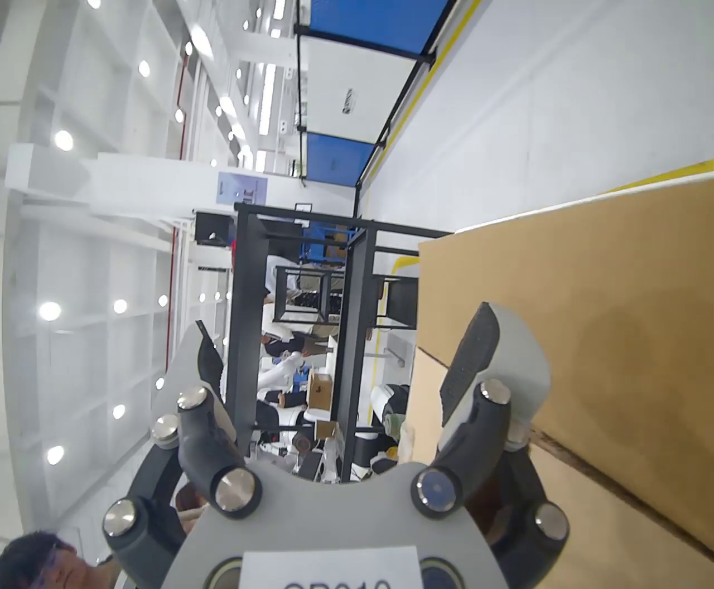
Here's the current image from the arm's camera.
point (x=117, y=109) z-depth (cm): 302.6
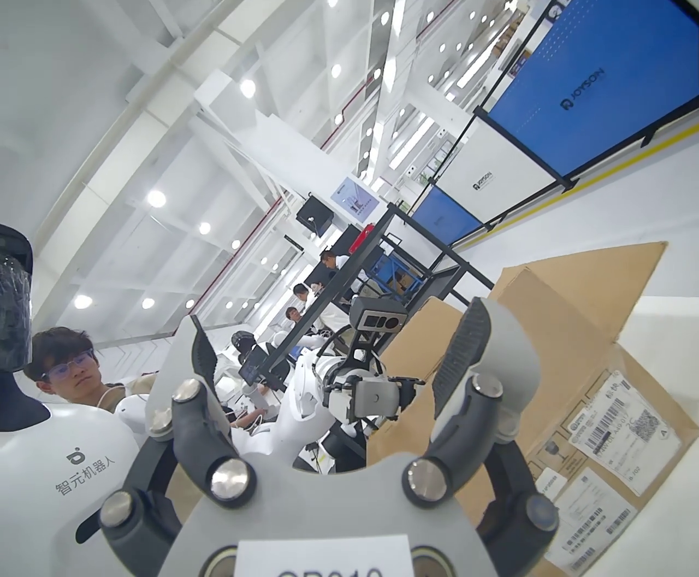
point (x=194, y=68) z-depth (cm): 274.4
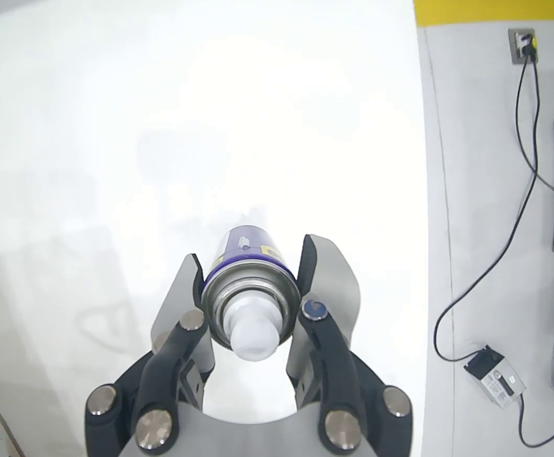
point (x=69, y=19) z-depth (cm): 16.8
